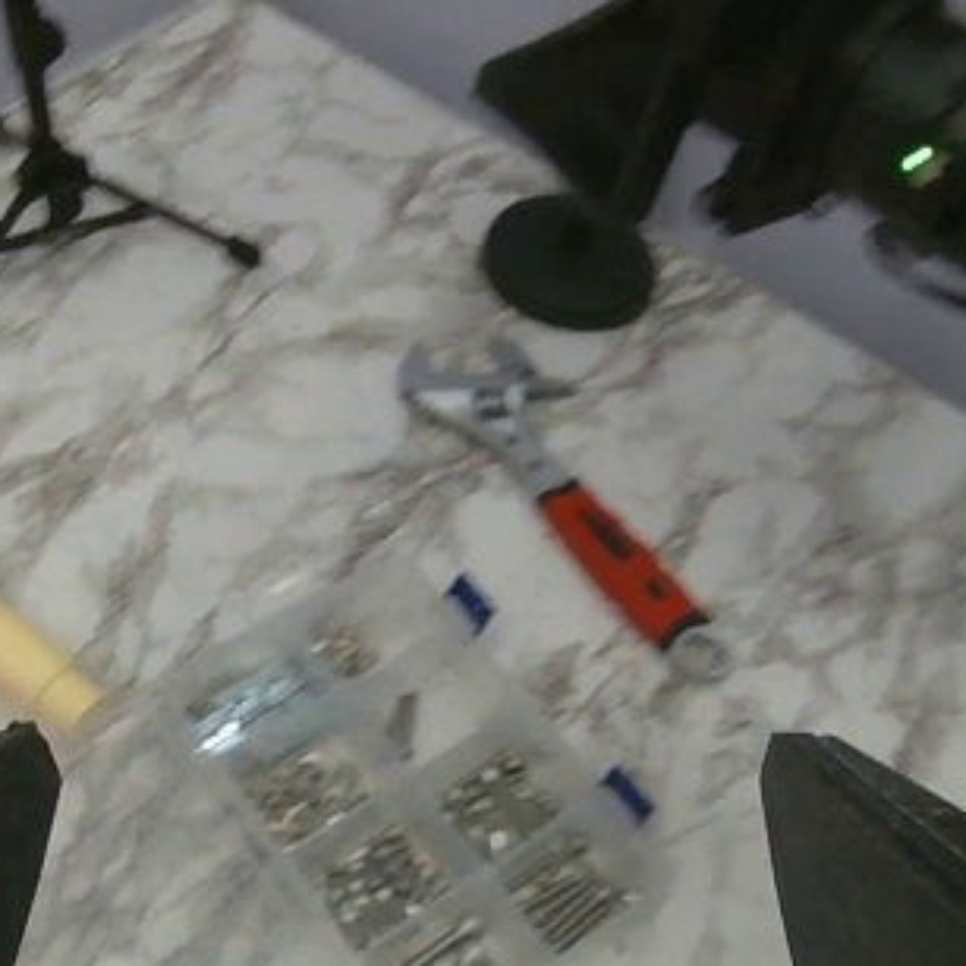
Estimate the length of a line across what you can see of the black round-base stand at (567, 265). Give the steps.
Actual size ~ 10.7 cm
Opposite edges: (492, 224), (644, 307)
Size in pixels = sqrt((644 - 492)**2 + (307 - 224)**2) = 173 px
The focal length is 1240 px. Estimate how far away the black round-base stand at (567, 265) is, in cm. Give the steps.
Depth = focal length * actual size / size in pixels = 1240 * 10.7 / 173 = 76.7 cm
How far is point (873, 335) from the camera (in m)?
0.792
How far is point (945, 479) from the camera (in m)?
0.716
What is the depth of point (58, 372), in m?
0.665
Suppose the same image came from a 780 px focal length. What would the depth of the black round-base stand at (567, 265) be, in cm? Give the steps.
Depth = focal length * actual size / size in pixels = 780 * 10.7 / 173 = 48.2 cm
